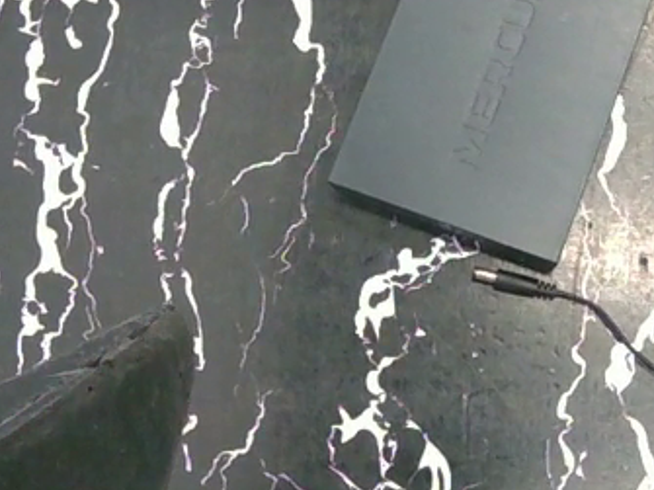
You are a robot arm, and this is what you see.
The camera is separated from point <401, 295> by 36.2 centimeters.
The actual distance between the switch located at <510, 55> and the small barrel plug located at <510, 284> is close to 9.5 centimeters.
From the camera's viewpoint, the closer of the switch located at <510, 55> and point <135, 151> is the switch located at <510, 55>.
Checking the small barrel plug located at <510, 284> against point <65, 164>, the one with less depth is the small barrel plug located at <510, 284>.
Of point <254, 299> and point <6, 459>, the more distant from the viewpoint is point <254, 299>.
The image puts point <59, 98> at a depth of 40.9 centimeters.
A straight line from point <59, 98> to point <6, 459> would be 33.9 centimeters long.
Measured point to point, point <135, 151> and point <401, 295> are 13.8 centimeters apart.
